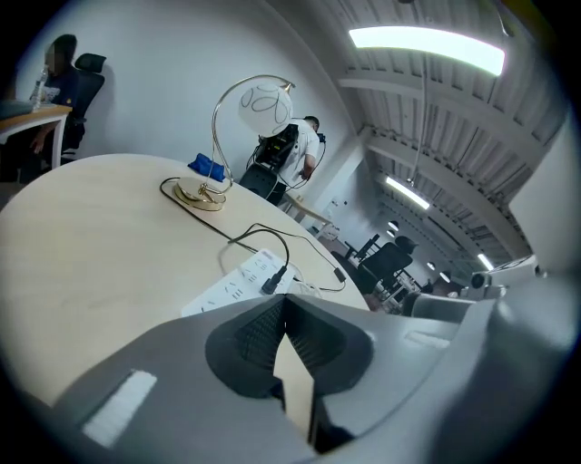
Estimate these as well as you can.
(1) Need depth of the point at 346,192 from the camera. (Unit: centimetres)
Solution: 310.1 cm
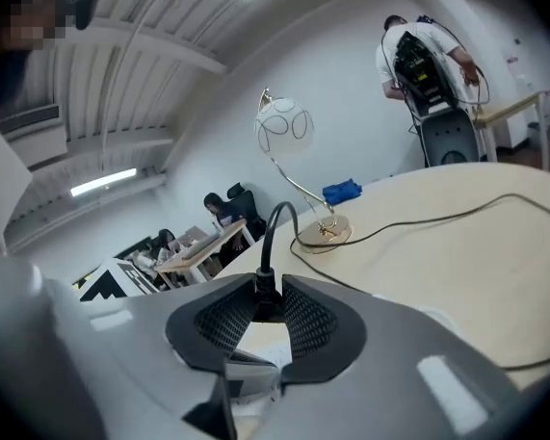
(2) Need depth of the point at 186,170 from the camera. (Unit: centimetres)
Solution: 223.8 cm
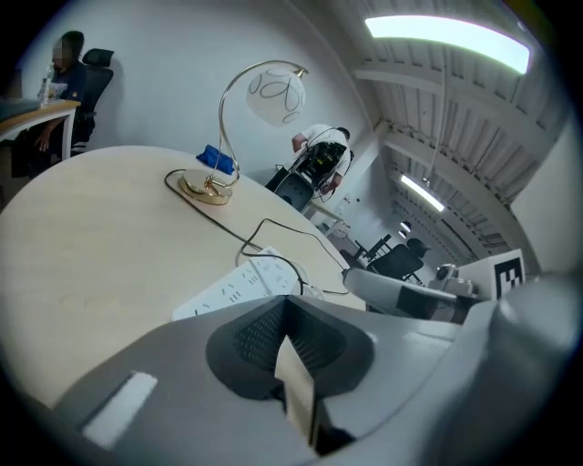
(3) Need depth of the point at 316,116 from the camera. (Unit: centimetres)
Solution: 144.0 cm
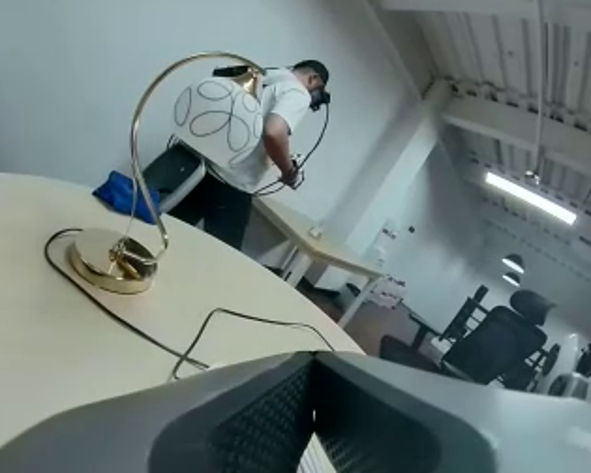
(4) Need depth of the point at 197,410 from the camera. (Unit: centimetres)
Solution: 6.6 cm
